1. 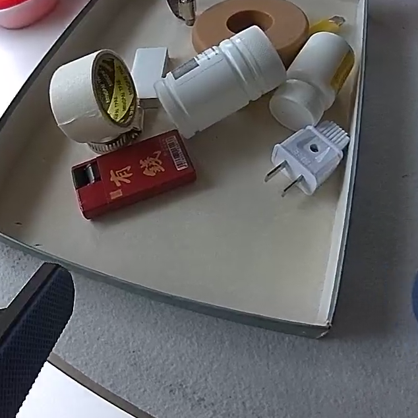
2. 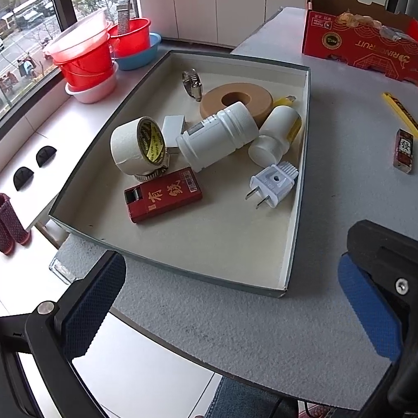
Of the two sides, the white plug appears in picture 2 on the right.
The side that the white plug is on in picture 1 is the right.
